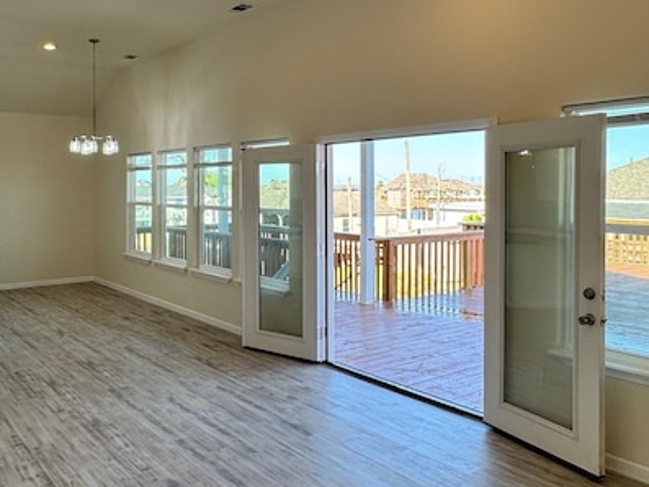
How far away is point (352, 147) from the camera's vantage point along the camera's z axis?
829 centimetres

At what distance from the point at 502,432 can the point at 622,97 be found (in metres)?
2.26

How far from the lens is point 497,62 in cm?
398

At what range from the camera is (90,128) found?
32.1 ft

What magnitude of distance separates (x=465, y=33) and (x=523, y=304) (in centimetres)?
193

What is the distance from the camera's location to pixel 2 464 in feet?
11.4

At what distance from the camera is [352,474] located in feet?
11.5

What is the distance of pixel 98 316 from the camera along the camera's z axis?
7.46 meters

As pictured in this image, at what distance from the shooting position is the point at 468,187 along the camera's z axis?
411 inches

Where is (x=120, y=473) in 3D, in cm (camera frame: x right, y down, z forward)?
(-120, 134, 344)

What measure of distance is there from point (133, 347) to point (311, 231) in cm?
230

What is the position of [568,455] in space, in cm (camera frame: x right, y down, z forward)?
(141, 122, 366)

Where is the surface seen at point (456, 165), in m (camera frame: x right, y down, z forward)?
(2.29, -1.38, 10.34)

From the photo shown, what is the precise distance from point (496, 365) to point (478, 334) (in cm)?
257

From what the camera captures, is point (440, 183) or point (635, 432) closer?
point (635, 432)

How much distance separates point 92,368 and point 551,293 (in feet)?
13.0

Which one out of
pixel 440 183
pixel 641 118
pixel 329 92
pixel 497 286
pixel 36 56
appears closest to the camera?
pixel 641 118

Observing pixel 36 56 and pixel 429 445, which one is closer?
pixel 429 445

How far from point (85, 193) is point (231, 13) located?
5420 millimetres

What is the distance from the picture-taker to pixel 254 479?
134 inches

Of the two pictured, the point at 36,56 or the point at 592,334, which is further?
the point at 36,56

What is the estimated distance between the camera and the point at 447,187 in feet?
34.5

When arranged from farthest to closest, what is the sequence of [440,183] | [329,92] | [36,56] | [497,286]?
[440,183] > [36,56] > [329,92] > [497,286]
